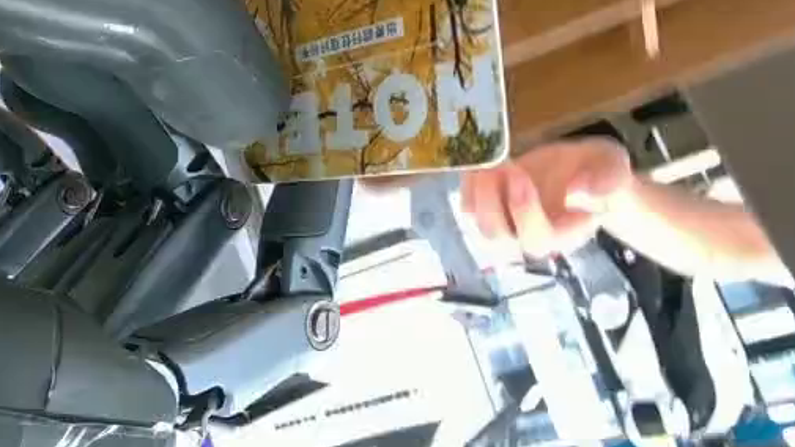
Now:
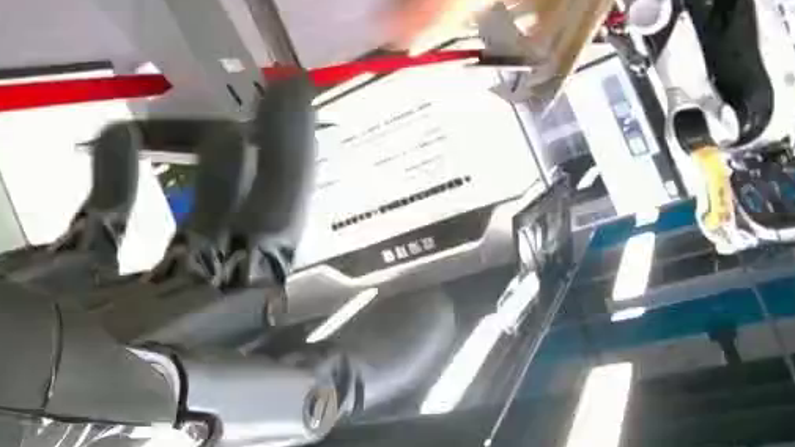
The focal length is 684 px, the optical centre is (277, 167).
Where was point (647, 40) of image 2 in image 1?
[609, 333]
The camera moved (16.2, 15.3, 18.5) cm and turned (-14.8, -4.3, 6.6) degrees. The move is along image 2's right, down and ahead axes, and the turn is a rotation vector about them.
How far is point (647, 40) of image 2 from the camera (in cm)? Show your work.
In image 1: (609, 333)
Lens distortion: small
With the camera's turn undone = (609, 333) rotated by (14.8, 4.3, -6.6) degrees = (674, 114)
Shift in y = 114 - 40 = 74 px
Pixels from centre = 114 - 167 = -53 px
Depth = (focal length * move down - pixels from centre * move ahead) / shift = (684 * 15.3 - (-53) * 18.5) / 74 = (10465.2 - (-980.5)) / 74 = 11445.7 / 74 = 154.7 cm
